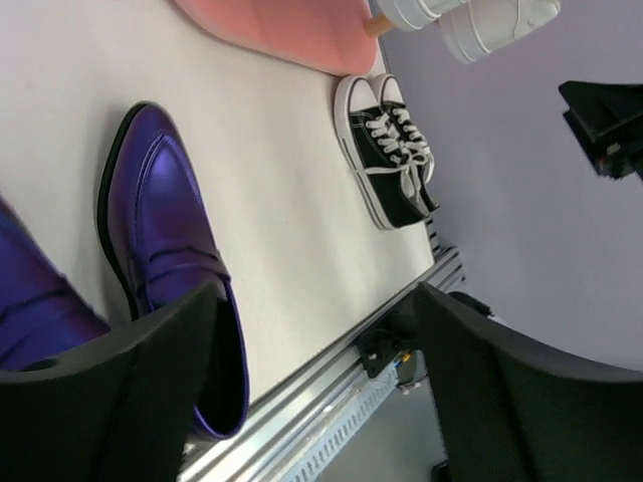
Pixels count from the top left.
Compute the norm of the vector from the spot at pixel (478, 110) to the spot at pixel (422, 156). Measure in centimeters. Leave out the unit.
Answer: 21.0
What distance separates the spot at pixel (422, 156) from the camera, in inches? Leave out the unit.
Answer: 26.2
